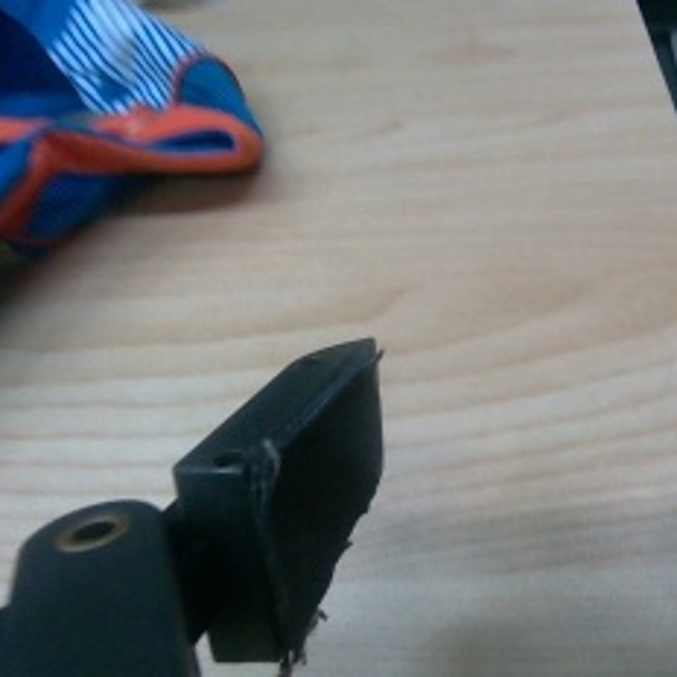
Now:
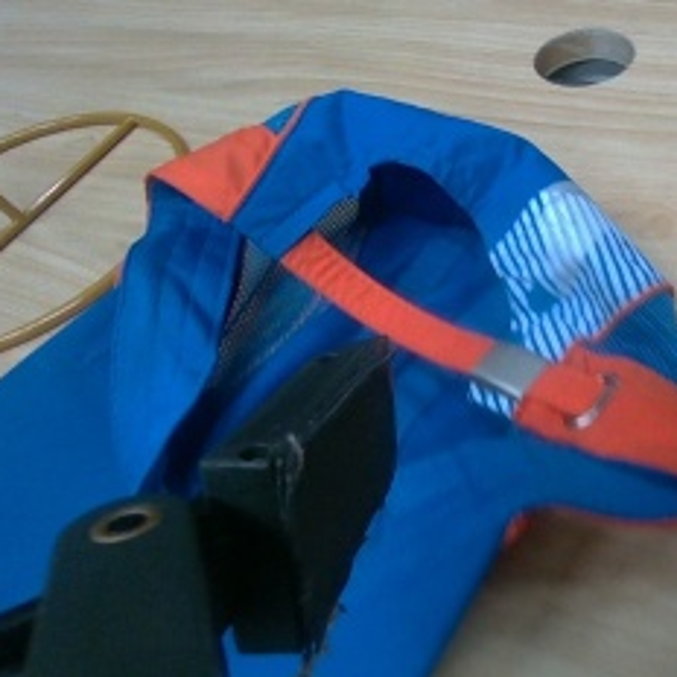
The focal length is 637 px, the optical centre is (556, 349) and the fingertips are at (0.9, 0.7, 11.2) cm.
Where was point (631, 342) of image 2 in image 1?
[192, 99]
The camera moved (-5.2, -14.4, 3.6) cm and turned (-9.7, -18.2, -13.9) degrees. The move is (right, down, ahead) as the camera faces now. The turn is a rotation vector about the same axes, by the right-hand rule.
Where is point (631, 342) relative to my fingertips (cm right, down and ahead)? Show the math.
Match in image 1: (192, 99)
Lens distortion: small
Without the rotation = (192, 99) rotated by (9.7, 18.2, 13.9) degrees = (483, -57)
Parallax in y = -57 - 342 = -399 px
Pixels from centre = -57 - 349 = -406 px
Depth = (focal length * move down - pixels from centre * move ahead) / parallax = (637 * (-14.4) - (-406) * 3.6) / (-399) = (-9172.8 - (-1461.6)) / (-399) = -7711.2 / (-399) = 19.3 cm
Right of the camera = (x - centre x) * depth / focal length = (631 - 556) * 19.3 / 637 = 2.3 cm
Down from the camera = (y - centre y) * depth / focal length = (342 - 349) * 19.3 / 637 = -0.2 cm
From the fingertips = (right, down, depth) - fingertips = (2.3, -0.2, 19.3) - (0.9, 0.7, 11.2) = (1.4, -0.9, 8.1) cm
Between the fingers? no
